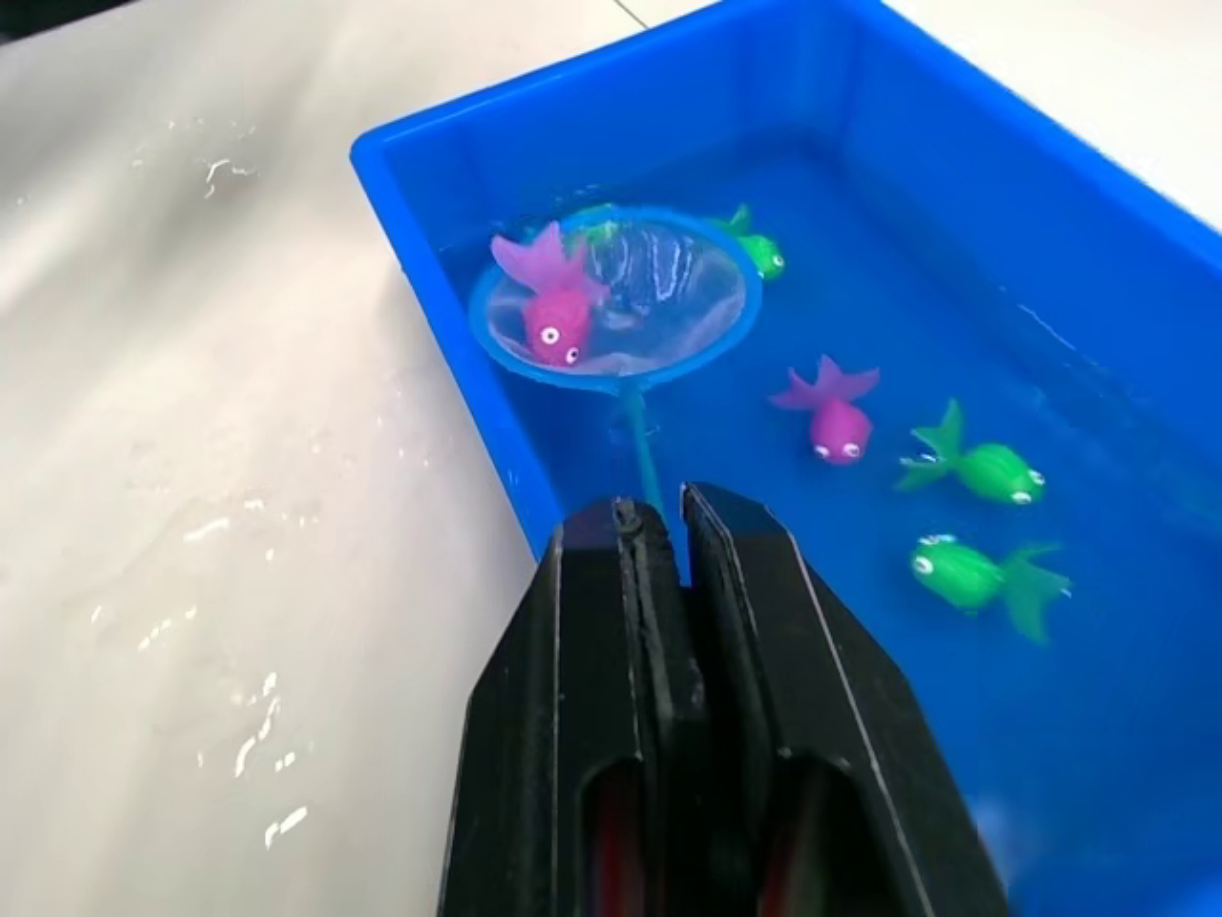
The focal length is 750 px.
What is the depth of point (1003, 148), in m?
0.23
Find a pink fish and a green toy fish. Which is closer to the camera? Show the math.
Pink fish: pixel (842, 428), depth ≈ 21.8 cm
Green toy fish: pixel (948, 568), depth ≈ 19.3 cm
Compare the depths: 19.3 < 21.8
Closer: green toy fish
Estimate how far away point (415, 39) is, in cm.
41.5
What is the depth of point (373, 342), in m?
0.29
